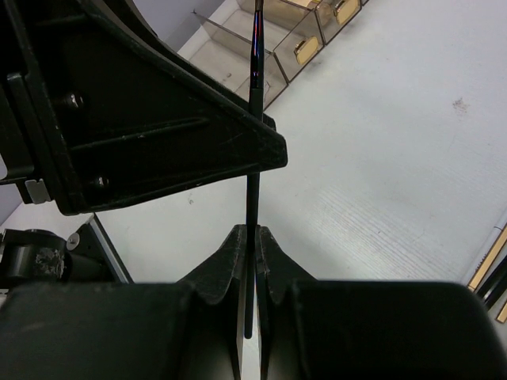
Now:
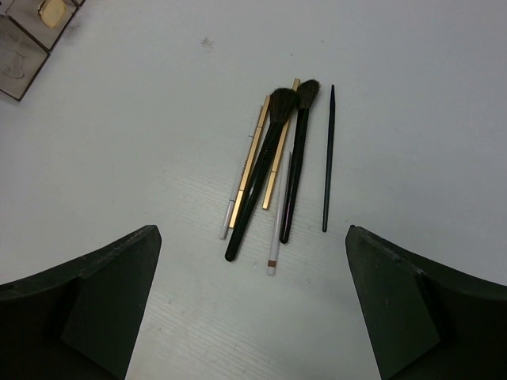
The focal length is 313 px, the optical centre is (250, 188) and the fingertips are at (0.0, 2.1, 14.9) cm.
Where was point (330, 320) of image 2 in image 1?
out of view
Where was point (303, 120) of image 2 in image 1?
out of view
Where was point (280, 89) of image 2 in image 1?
out of view
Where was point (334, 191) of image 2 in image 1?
out of view
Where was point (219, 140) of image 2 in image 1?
[454, 219]
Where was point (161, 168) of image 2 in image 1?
[375, 227]
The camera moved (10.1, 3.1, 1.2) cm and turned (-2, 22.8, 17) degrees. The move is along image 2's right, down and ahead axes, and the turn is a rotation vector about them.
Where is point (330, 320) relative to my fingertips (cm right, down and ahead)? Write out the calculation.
Match in image 1: out of view, so can't triangulate
Estimated depth ~ 28.1 cm
Right of the camera = (x - centre x) * depth / focal length = (330 - 250) * 28.1 / 313 = 7.2 cm
Down from the camera = (y - centre y) * depth / focal length = (320 - 188) * 28.1 / 313 = 11.9 cm
From the fingertips = (right, down, depth) - fingertips = (7.2, 11.9, 28.1) - (0.0, 2.1, 14.9) = (7.2, 9.8, 13.2) cm
Would the fingertips close on that exact spot? no
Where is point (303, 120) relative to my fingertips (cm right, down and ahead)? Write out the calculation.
Match in image 1: out of view, so can't triangulate
Estimated depth ~ 32.6 cm
Right of the camera = (x - centre x) * depth / focal length = (303 - 250) * 32.6 / 313 = 5.5 cm
Down from the camera = (y - centre y) * depth / focal length = (120 - 188) * 32.6 / 313 = -7.1 cm
From the fingertips = (right, down, depth) - fingertips = (5.5, -7.1, 32.6) - (0.0, 2.1, 14.9) = (5.5, -9.2, 17.7) cm
Would the fingertips close on that exact spot? no
